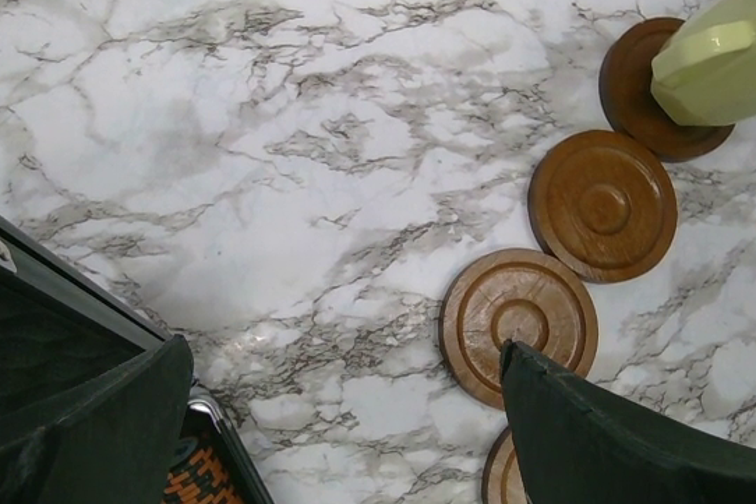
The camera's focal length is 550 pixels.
Would a move to the left bring the gripper in line with the pale yellow-green cup at <734, 64>? Return JSON.
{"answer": false}
How far must I push the gripper forward so the fingertips line up with the pale yellow-green cup at <734, 64> (cm)? Return JSON.
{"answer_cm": 21.5}
